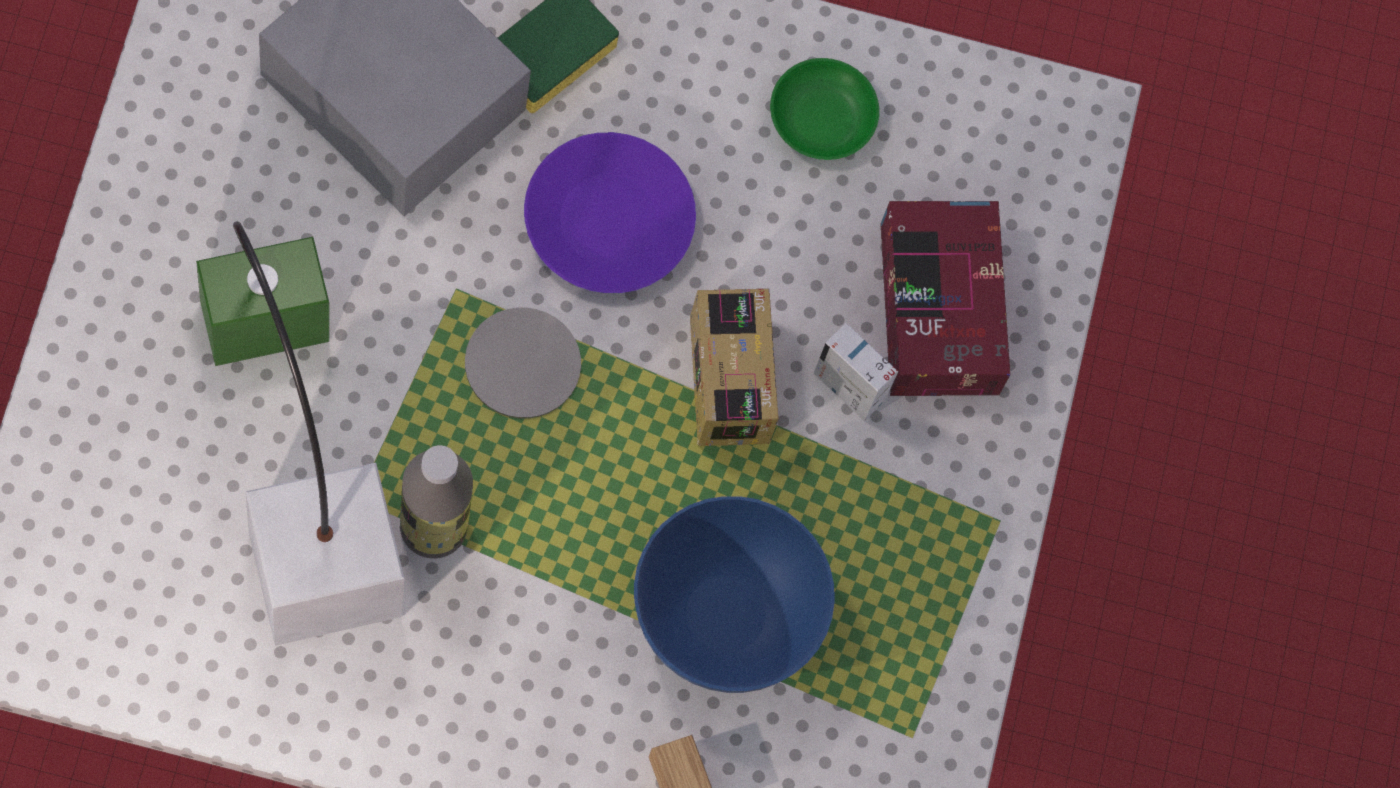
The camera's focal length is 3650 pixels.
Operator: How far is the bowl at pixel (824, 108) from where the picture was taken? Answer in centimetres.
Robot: 338 cm
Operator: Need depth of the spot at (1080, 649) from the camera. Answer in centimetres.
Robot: 409 cm
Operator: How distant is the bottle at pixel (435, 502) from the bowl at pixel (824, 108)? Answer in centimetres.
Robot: 58 cm
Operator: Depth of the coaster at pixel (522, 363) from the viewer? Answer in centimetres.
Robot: 328 cm
